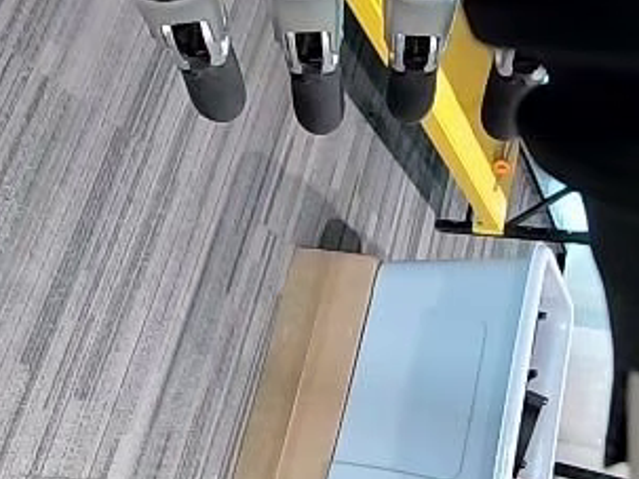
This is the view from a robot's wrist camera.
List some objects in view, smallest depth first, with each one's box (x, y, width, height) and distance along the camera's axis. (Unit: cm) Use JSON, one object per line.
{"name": "black plastic part", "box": [181, 53, 66, 69], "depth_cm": 16.0}
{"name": "black plastic part", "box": [388, 70, 49, 54], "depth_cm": 17.6}
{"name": "black plastic part", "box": [289, 68, 55, 67], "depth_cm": 17.8}
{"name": "black plastic part", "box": [512, 390, 36, 87], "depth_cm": 98.9}

